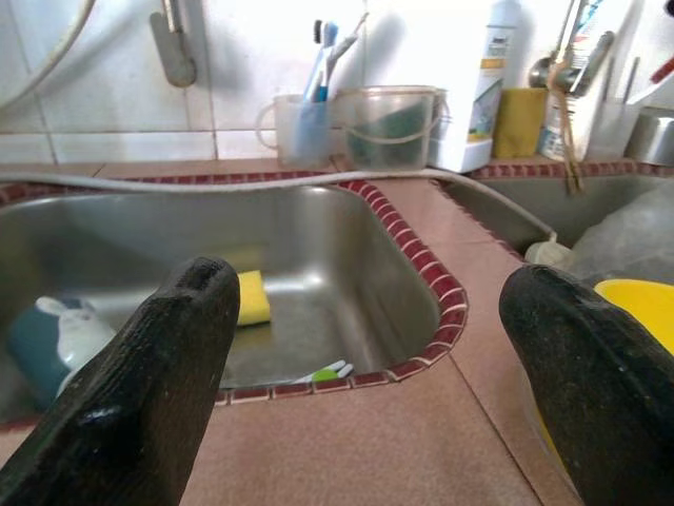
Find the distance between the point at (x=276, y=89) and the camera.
Roughly 52.3 cm

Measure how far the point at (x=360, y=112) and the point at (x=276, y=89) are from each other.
Roughly 13.2 cm

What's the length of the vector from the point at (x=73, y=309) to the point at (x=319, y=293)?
Roughly 26.2 cm

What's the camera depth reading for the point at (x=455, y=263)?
Roughly 32.2 cm

